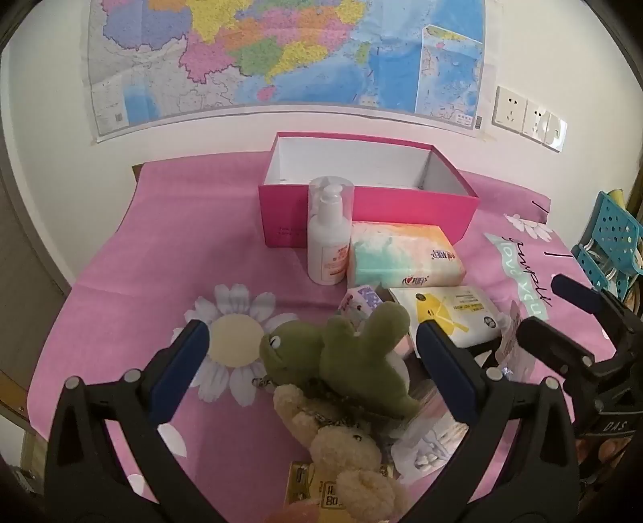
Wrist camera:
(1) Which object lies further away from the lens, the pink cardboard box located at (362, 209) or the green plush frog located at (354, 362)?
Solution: The pink cardboard box, I'd say.
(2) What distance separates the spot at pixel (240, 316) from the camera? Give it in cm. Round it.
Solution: Roughly 24 centimeters from the viewpoint.
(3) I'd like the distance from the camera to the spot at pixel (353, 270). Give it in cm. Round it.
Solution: Estimated at 24 centimeters.
